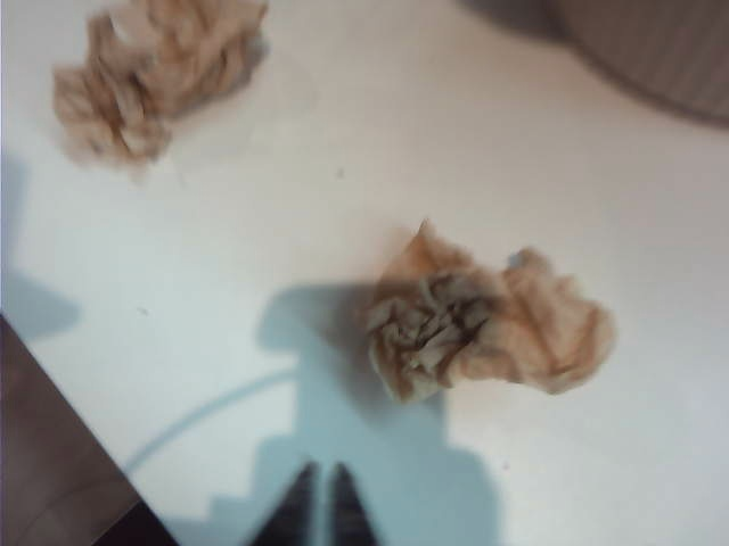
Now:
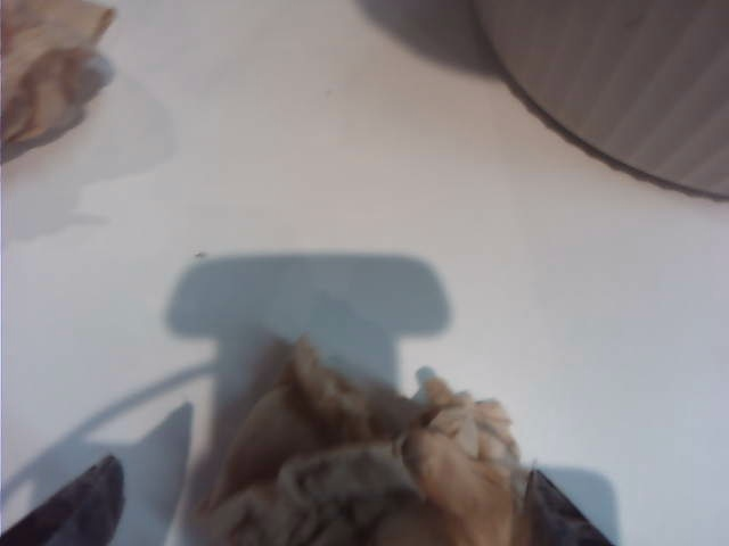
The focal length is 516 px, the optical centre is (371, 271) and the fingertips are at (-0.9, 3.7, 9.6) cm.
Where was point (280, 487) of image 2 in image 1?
[418, 291]
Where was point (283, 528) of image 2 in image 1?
[416, 324]
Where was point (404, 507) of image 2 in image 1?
[501, 315]
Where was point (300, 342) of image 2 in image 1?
[423, 222]
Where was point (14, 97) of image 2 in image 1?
[213, 63]
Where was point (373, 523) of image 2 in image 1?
[478, 324]
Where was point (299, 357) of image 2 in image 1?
[424, 231]
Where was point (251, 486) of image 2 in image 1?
[395, 296]
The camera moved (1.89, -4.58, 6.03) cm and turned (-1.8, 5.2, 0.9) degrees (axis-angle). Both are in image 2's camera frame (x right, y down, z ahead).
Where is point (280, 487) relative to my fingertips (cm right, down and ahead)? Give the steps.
Match in image 1: (418, 291)
Lens distortion: small
With the camera's turn undone = (418, 291) rotated by (1.8, -5.2, -0.9) degrees = (371, 274)
Shift in y = 274 − 487 = -213 px
Pixels from centre = 274 − 271 = 3 px
Depth = (focal length × move down − pixels from centre × move ahead) / shift = (516 × (-4.58) − 3 × 6.03) / (-213) = (-2363.28 − 18.09) / (-213) = -2381.37 / (-213) = 11.2 cm
Right of the camera = (x − centre x) × depth / focal length = (280 − 371) × 11.2 / 516 = -2.0 cm
Down from the camera = (y − centre y) × depth / focal length = (487 − 271) × 11.2 / 516 = 4.7 cm
From the fingertips = (right, down, depth) − fingertips = (-2.0, 4.7, 11.2) − (-0.9, 3.7, 9.6) = (-1.1, 1.0, 1.6) cm
Between the fingers? maybe
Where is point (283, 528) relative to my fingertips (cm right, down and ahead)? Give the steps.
Match in image 1: (416, 324)
Lens distortion: small
With the camera's turn undone = (416, 324) rotated by (1.8, -5.2, -0.9) degrees = (370, 307)
Shift in y = 307 − 528 = -221 px
Pixels from centre = 307 − 271 = 36 px
Depth = (focal length × move down − pixels from centre × move ahead) / shift = (516 × (-4.58) − 36 × 6.03) / (-221) = (-2363.28 − 217.08) / (-221) = -2580.36 / (-221) = 11.7 cm
Right of the camera = (x − centre x) × depth / focal length = (283 − 371) × 11.7 / 516 = -2.0 cm
Down from the camera = (y − centre y) × depth / focal length = (528 − 271) × 11.7 / 516 = 5.8 cm
From the fingertips = (right, down, depth) − fingertips = (-2.0, 5.8, 11.7) − (-0.9, 3.7, 9.6) = (-1.1, 2.1, 2.1) cm
Between the fingers? no
